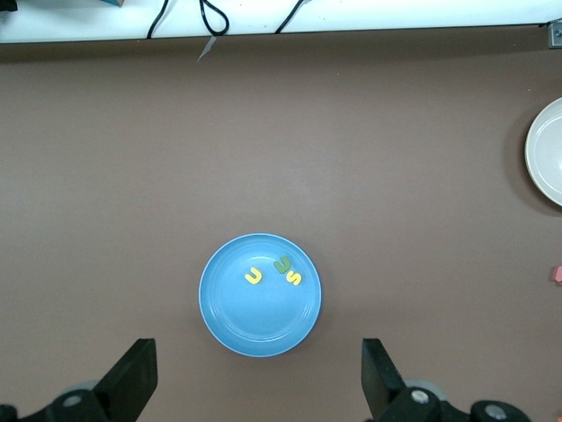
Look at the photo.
From where the picture was taken, the blue plate at (257, 322) is about 22.5 inches away.
The distance from the camera to the beige-white plate at (545, 166) comes out to 22.8 inches.
The olive letter at (281, 264) sits 22.8 inches from the camera.
The depth of point (535, 90) is 23.4 inches.
Point (16, 94) lies at roughly 24.5 inches from the camera.
In this image, the depth of point (186, 86) is roughly 24.2 inches.
The distance of the blue plate at (257, 322) from the olive letter at (281, 264) is about 4.0 inches.
The z-distance from the camera to point (49, 396) is 22.8 inches.
